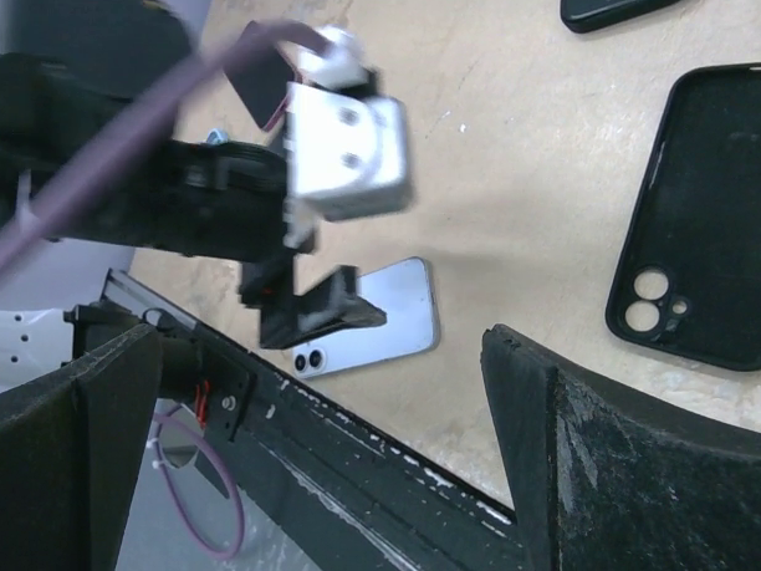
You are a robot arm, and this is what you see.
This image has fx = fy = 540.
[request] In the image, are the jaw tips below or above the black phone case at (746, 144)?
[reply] The jaw tips appear below the black phone case at (746, 144) in the image.
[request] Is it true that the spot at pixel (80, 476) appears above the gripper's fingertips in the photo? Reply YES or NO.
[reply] NO.
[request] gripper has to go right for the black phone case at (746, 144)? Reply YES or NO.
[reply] YES
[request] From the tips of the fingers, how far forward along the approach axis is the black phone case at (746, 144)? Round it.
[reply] 14 cm ahead.
